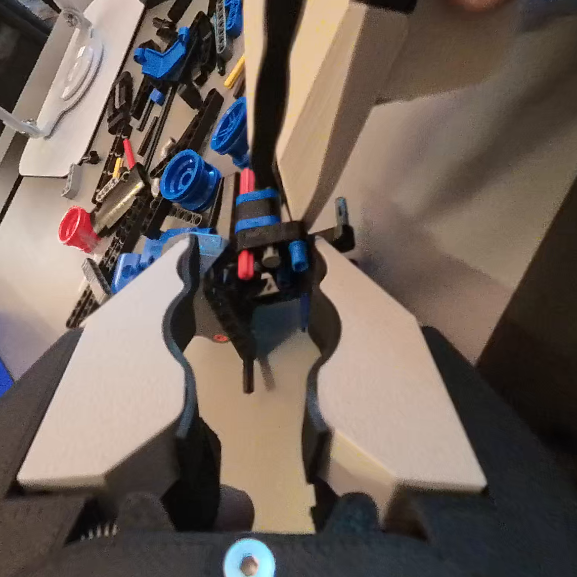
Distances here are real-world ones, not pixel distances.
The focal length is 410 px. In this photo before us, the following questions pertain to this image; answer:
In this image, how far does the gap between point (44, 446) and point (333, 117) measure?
93mm

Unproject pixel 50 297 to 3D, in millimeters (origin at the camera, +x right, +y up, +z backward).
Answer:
(-194, -7, -314)

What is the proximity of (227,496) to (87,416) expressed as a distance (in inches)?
4.12

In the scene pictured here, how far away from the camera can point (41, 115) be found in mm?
444

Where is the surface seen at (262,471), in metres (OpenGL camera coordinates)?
(-0.011, -0.073, -0.164)

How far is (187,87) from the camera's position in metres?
0.255

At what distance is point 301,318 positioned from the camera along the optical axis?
17.5cm

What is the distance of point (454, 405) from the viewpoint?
0.078 m

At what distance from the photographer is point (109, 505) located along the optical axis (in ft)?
0.202

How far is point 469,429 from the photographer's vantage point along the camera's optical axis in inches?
2.89

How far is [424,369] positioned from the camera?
0.085 metres

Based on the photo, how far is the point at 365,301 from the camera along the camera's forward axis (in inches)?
4.07

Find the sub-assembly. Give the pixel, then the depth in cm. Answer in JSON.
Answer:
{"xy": [256, 287], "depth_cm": 13.9}

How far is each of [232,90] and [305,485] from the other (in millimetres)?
224
